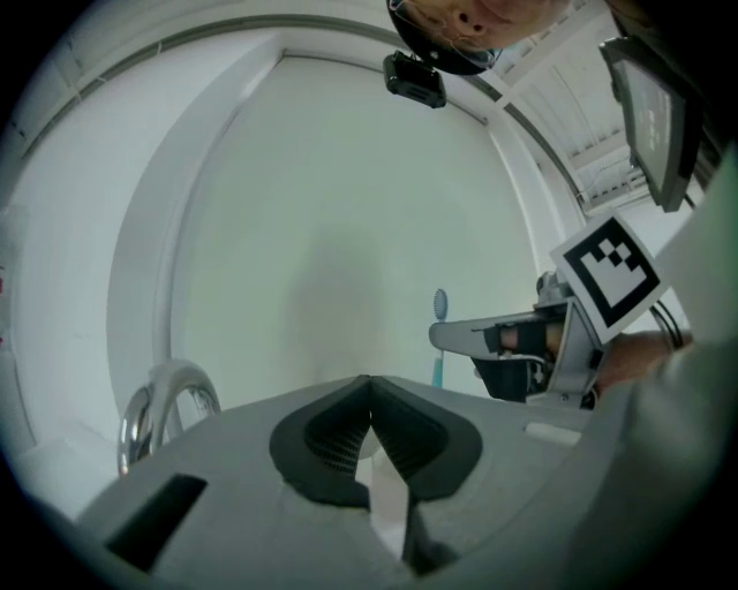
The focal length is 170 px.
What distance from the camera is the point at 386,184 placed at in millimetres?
461

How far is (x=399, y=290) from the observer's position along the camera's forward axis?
1.417 ft

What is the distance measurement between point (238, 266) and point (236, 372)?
0.716 feet

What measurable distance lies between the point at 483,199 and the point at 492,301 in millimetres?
459

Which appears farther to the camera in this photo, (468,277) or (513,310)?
(513,310)

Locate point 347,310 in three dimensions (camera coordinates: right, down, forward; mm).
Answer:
(-49, 38, 381)

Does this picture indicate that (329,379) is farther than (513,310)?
No

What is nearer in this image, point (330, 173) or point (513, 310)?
point (330, 173)

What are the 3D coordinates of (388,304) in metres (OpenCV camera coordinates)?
(0.044, 0.027, 0.417)

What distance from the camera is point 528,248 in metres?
0.774

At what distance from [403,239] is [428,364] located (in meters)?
0.349

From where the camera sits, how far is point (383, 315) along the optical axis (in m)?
0.410

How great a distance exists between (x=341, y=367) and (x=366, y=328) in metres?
0.100

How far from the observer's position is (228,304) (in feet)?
0.972

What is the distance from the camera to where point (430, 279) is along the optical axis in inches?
18.55

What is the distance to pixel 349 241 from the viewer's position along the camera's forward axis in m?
0.402

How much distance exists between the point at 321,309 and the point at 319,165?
38.4 centimetres

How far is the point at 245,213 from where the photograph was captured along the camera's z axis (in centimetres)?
32.4

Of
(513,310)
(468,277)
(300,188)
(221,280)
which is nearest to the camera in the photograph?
(221,280)

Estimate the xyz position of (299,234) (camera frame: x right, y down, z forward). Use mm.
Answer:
(-158, -133, 363)

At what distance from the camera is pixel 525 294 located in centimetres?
68.5

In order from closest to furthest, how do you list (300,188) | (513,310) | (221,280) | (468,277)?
(221,280) → (300,188) → (468,277) → (513,310)

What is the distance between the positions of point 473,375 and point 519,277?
544mm
